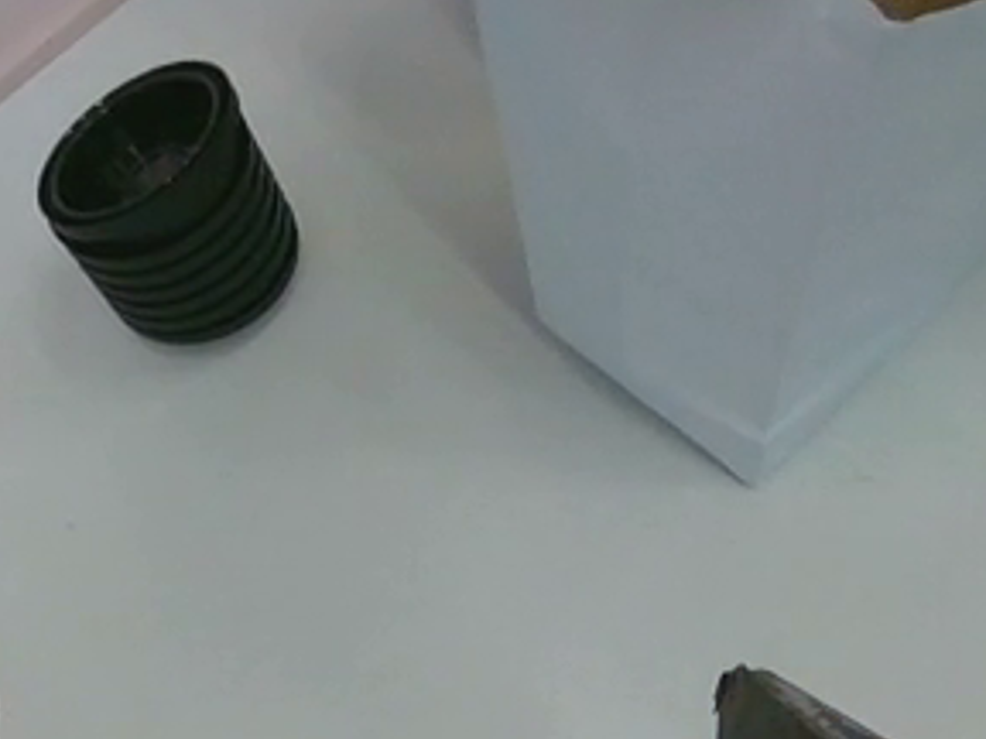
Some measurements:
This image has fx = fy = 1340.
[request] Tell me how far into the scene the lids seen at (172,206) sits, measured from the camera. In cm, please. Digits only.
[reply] 50.5
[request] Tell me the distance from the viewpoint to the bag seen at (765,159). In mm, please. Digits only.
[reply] 314
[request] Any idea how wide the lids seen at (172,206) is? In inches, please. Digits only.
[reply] 3.4
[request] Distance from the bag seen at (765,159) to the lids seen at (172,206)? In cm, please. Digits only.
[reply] 25.6
